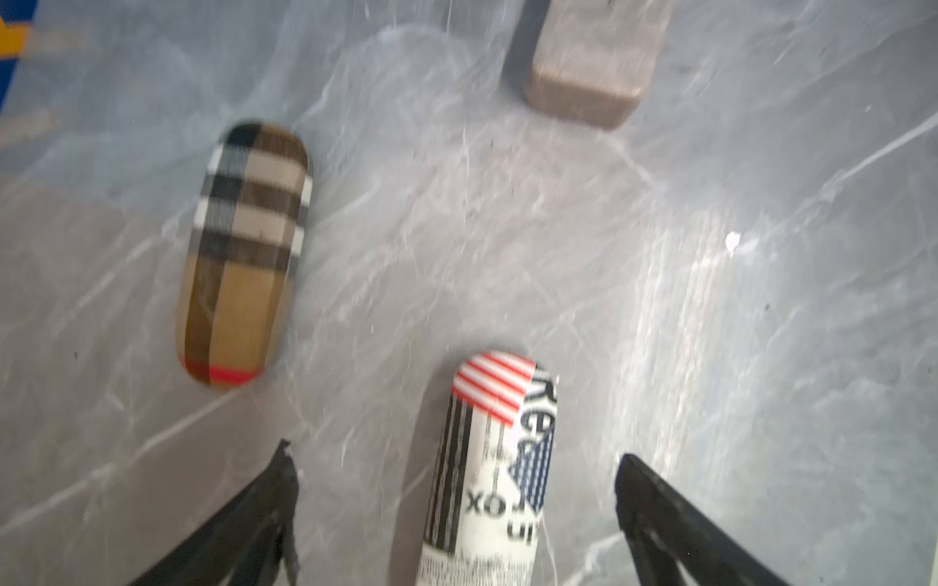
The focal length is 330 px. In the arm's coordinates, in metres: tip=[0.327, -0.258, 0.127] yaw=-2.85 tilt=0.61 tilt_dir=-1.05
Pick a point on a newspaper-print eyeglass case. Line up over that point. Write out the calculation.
Newspaper-print eyeglass case: at (486, 471)
Where the gripper would land: (483, 409)
Gap right in the picture ≈ 0.002 m
Gap up in the picture ≈ -0.029 m
Picture right, in the arm's axes = (cos(yaw), sin(yaw)) = (cos(-2.85), sin(-2.85)) = (-0.958, -0.287)
Picture up, in the arm's axes = (-sin(yaw), cos(yaw)) = (0.287, -0.958)
Move = gap right × picture right + gap up × picture up = 0.002 × (-0.958, -0.287) + (-0.029) × (0.287, -0.958) = (-0.010, 0.027) m
New position = tip + move = (0.327, -0.258) + (-0.010, 0.027) = (0.317, -0.231) m
Distance to move = √((-0.010)² + 0.027²) = 0.029 m
Lined up before the move (within 0.02 m)? 0.029 ≥ 0.02, so no
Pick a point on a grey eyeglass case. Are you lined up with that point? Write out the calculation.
Grey eyeglass case: at (595, 60)
Where the gripper would land: (483, 409)
Gap right in the picture ≈ 0.065 m
Gap up in the picture ≈ 0.178 m
Picture right, in the arm's axes = (cos(yaw), sin(yaw)) = (cos(-2.85), sin(-2.85)) = (-0.958, -0.287)
Picture up, in the arm's axes = (-sin(yaw), cos(yaw)) = (0.287, -0.958)
Move = gap right × picture right + gap up × picture up = 0.065 × (-0.958, -0.287) + 0.178 × (0.287, -0.958) = (-0.011, -0.189) m
New position = tip + move = (0.327, -0.258) + (-0.011, -0.189) = (0.316, -0.447) m
Distance to move = √((-0.011)² + (-0.189)²) = 0.189 m
Lined up (within 0.02 m)? 0.189 ≥ 0.02, so no
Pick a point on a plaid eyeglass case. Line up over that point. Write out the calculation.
Plaid eyeglass case: at (243, 253)
Where the gripper would land: (483, 409)
Gap right in the picture ≈ -0.143 m
Gap up in the picture ≈ 0.081 m
Picture right, in the arm's axes = (cos(yaw), sin(yaw)) = (cos(-2.85), sin(-2.85)) = (-0.958, -0.287)
Picture up, in the arm's axes = (-sin(yaw), cos(yaw)) = (0.287, -0.958)
Move = gap right × picture right + gap up × picture up = -0.143 × (-0.958, -0.287) + 0.081 × (0.287, -0.958) = (0.160, -0.037) m
New position = tip + move = (0.327, -0.258) + (0.160, -0.037) = (0.487, -0.295) m
Distance to move = √(0.160² + (-0.037)²) = 0.164 m
Lined up before the move (within 0.02 m)? 0.164 ≥ 0.02, so no
